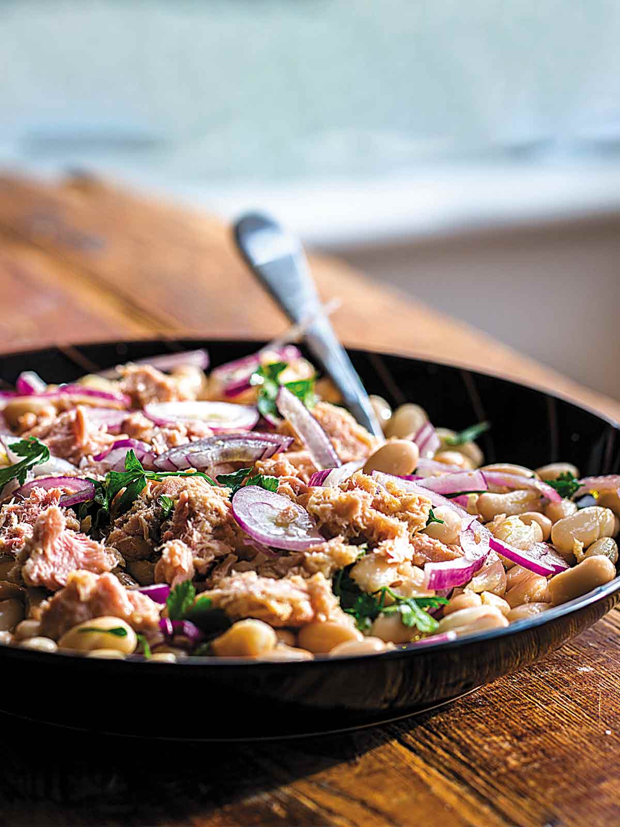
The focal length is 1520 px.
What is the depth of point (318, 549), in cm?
45.4
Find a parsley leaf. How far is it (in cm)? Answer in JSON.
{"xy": [378, 606], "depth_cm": 44.7}
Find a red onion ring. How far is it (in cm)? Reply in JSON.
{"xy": [270, 521], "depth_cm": 46.3}
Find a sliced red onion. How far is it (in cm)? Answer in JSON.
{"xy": [223, 450], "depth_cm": 51.7}
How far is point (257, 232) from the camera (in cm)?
68.3
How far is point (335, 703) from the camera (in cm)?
41.4
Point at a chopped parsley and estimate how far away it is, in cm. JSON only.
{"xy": [126, 486], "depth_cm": 48.9}
